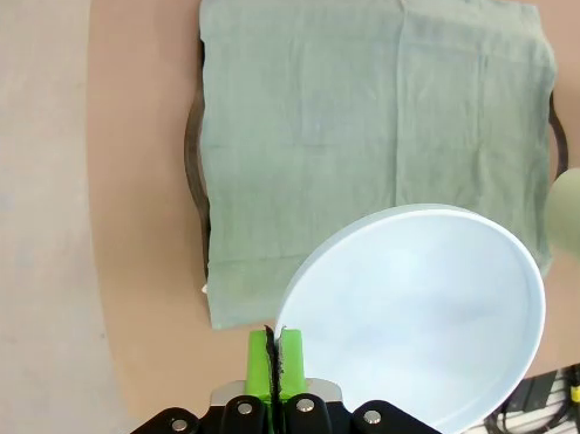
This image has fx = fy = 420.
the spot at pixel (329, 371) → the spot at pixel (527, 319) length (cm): 10
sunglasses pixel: Not in the image.
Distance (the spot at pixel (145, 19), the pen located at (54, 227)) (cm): No pen visible.
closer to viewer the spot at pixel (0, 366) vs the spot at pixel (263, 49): spot at pixel (263, 49)
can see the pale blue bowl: True.
